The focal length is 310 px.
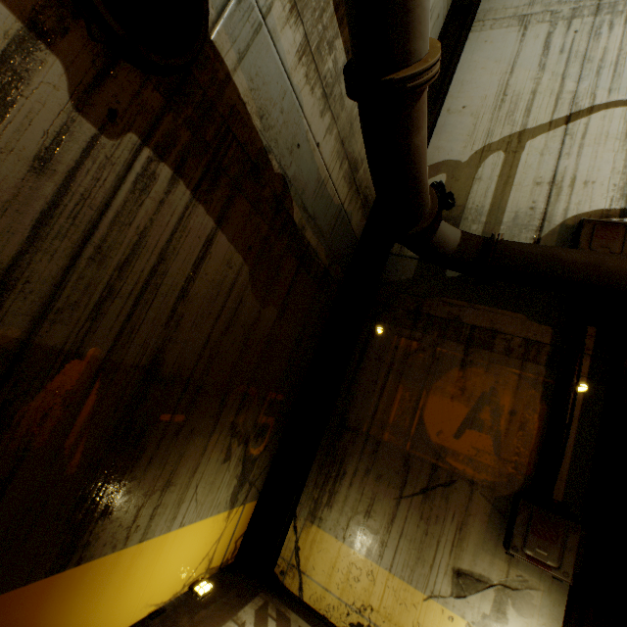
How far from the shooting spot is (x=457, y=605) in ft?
11.0

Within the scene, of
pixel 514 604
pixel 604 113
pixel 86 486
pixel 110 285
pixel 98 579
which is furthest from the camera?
pixel 604 113

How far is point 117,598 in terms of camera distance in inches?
99.3

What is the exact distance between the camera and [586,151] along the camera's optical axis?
4.50 meters

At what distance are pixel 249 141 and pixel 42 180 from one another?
1500 mm

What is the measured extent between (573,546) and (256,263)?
414cm

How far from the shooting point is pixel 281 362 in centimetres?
389

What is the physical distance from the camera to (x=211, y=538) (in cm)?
350

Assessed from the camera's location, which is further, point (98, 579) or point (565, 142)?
point (565, 142)

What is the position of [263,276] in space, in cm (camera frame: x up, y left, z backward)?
(37, 50, -312)

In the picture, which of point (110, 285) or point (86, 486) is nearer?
point (110, 285)

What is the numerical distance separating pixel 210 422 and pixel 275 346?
43.1 inches

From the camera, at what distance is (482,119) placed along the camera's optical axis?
17.3 feet

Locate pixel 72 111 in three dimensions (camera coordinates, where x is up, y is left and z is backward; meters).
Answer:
(0.97, 1.16, -1.50)

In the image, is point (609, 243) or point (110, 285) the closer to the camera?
point (110, 285)

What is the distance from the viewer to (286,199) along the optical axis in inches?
124

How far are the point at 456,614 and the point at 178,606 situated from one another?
2.88 metres

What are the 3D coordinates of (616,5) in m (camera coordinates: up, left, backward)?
(5.03, -4.95, -5.11)

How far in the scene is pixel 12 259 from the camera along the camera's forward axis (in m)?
1.45

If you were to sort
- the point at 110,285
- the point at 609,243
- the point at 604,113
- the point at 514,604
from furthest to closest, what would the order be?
1. the point at 604,113
2. the point at 609,243
3. the point at 514,604
4. the point at 110,285

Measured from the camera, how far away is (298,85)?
2865 mm

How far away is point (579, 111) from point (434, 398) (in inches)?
191

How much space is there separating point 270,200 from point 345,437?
10.6ft
